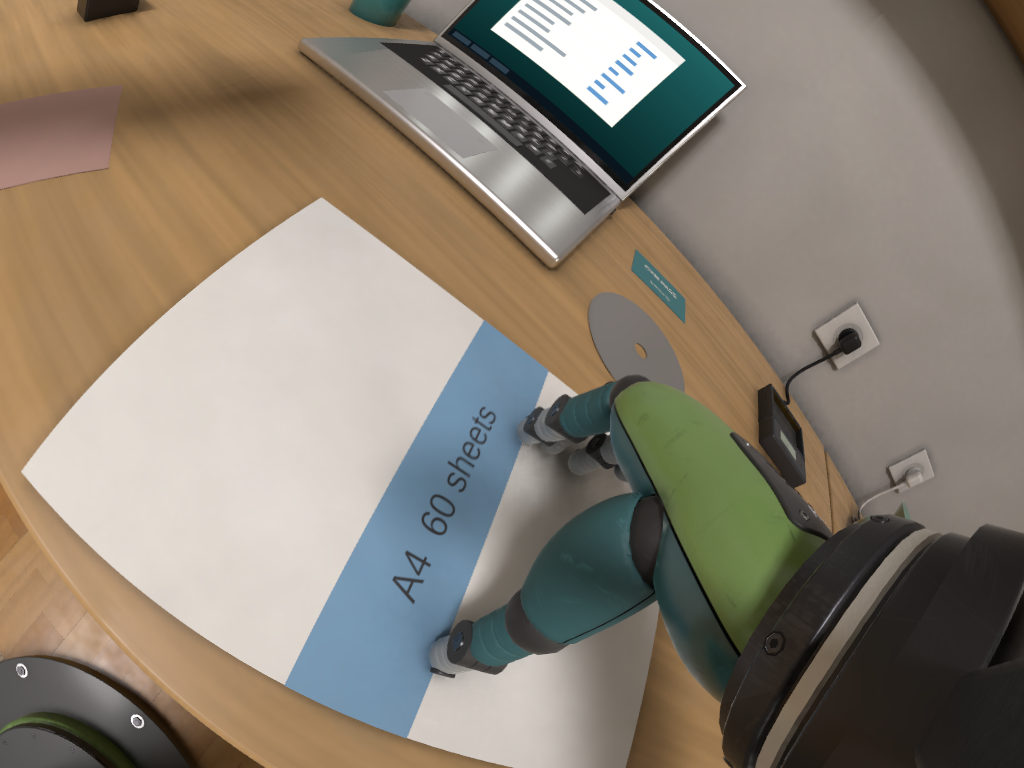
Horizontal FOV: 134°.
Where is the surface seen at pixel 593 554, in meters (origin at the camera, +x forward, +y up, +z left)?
(0.093, -0.039, -0.018)

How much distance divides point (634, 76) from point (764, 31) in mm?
200

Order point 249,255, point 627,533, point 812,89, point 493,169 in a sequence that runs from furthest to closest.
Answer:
point 812,89 > point 493,169 > point 249,255 > point 627,533

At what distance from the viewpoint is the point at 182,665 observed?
0.317 ft

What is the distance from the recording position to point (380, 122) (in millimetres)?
306

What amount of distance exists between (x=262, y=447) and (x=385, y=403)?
0.196 ft

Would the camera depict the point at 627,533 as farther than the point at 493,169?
No

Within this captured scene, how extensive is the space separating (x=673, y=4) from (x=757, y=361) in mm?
510

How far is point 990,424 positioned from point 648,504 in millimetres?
895

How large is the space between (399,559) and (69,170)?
27.5 cm

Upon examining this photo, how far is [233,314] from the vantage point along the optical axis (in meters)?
0.164

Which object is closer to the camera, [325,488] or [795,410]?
[325,488]

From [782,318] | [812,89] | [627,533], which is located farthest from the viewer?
[782,318]

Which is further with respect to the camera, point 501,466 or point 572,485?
point 572,485

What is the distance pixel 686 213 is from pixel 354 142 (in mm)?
464

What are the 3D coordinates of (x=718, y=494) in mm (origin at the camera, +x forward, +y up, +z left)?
(81, -23, -42)

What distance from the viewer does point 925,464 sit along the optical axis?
0.541m

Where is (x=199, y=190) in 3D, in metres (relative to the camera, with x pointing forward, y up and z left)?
(0.182, 0.107, 0.172)

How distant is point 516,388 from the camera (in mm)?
243

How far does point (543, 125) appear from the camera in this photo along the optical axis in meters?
0.461

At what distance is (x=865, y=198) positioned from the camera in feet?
1.360

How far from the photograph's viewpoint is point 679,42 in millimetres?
379

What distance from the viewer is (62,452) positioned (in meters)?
0.096
